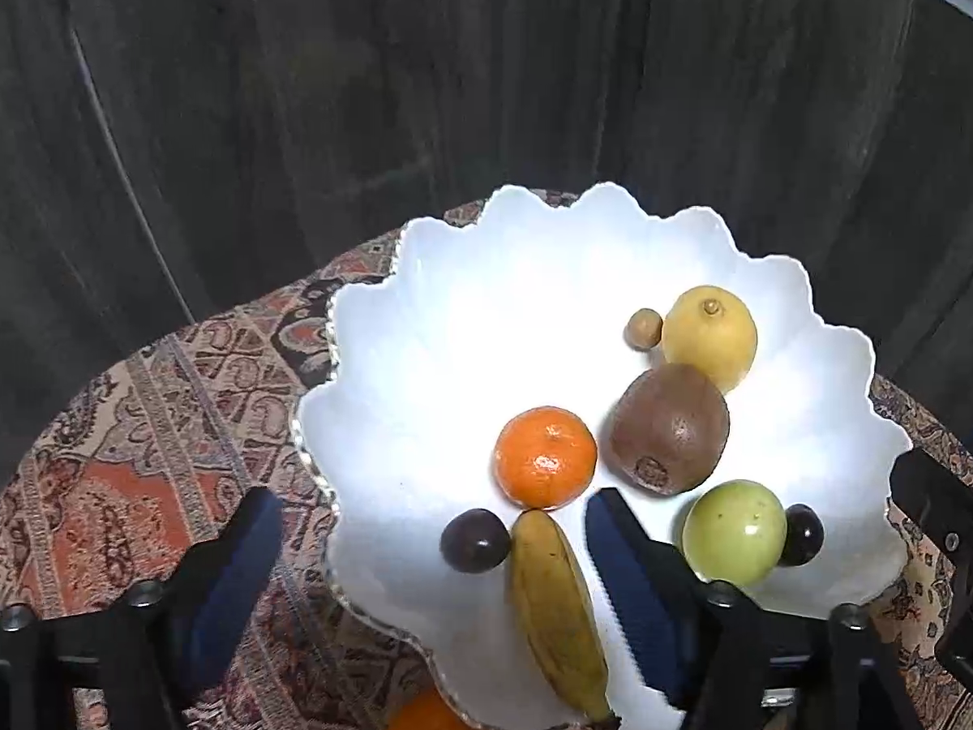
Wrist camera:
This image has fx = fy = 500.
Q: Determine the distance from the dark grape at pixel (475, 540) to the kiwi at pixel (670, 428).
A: 9 cm
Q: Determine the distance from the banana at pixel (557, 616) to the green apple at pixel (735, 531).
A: 8 cm
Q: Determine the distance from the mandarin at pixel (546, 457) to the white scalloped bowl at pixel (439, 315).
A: 9 cm
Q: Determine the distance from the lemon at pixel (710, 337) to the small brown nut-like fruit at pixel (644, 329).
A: 5 cm
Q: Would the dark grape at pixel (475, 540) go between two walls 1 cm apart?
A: No
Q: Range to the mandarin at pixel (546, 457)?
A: 20 cm
